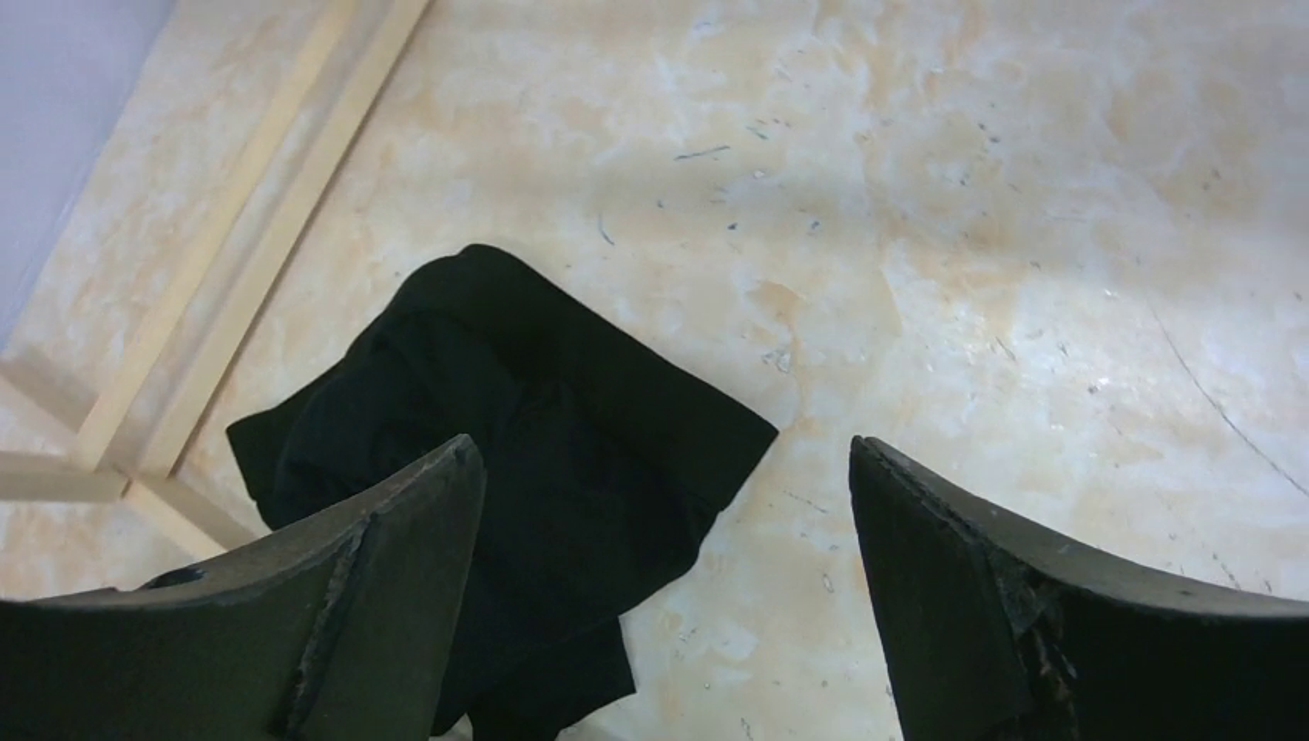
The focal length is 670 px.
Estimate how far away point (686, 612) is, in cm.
25.8
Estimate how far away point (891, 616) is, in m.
0.122
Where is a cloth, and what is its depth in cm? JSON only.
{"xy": [619, 446], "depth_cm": 26.4}
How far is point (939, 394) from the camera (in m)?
0.250
